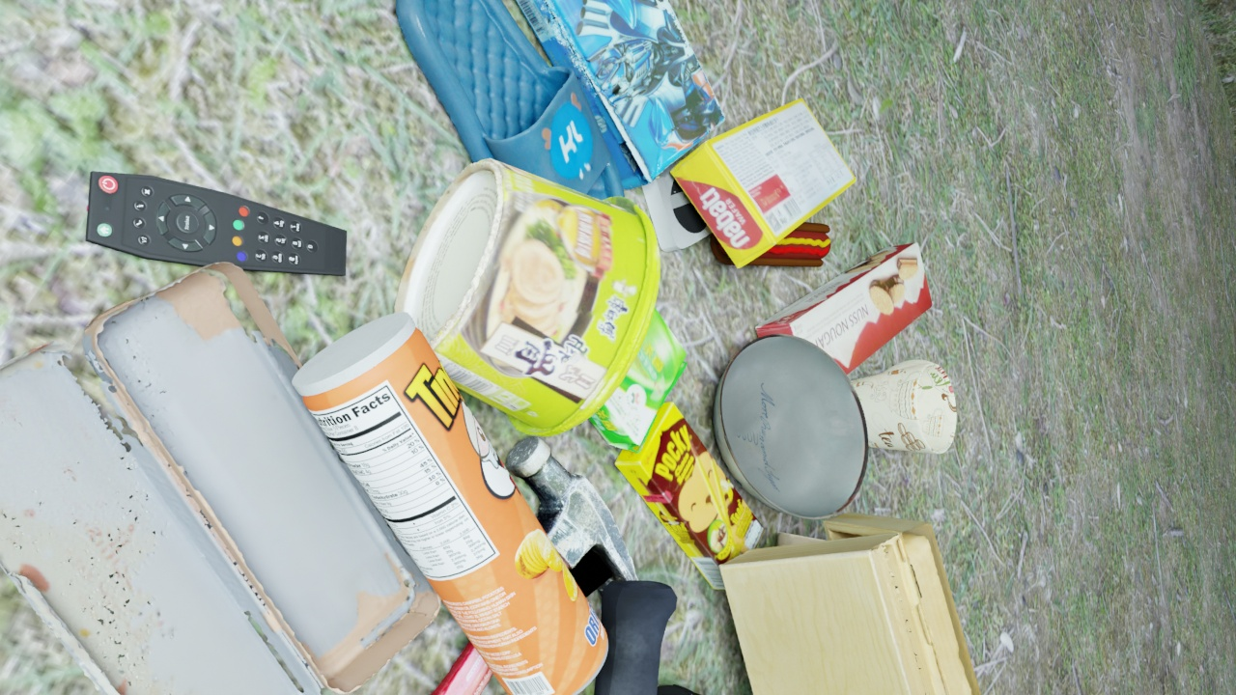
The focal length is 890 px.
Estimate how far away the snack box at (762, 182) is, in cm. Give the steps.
Edges: (702, 219), (827, 135)
True span ≈ 12.3 cm
Span in pixels = √((827 − 702)² + (219 − 135)²) = 151 px
Depth = focal length × true span ÷ span in pixels = 890 × 12.3 ÷ 151 = 72.5 cm
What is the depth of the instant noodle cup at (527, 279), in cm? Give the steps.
Edges: (630, 200), (524, 434)
True span ≈ 14.2 cm
Span in pixels = √((630 − 524)² + (434 − 200)²) = 257 px
Depth = focal length × true span ÷ span in pixels = 890 × 14.2 ÷ 257 = 49.2 cm
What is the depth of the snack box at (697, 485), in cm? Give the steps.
Edges: (618, 454), (723, 588)
True span ≈ 12.8 cm
Span in pixels = √((723 − 618)² + (588 − 454)²) = 170 px
Depth = focal length × true span ÷ span in pixels = 890 × 12.8 ÷ 170 = 67.0 cm
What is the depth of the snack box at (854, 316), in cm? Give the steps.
Edges: (759, 337), (917, 243)
True span ≈ 17.6 cm
Span in pixels = √((917 − 759)² + (337 − 243)²) = 184 px
Depth = focal length × true span ÷ span in pixels = 890 × 17.6 ÷ 184 = 85.1 cm
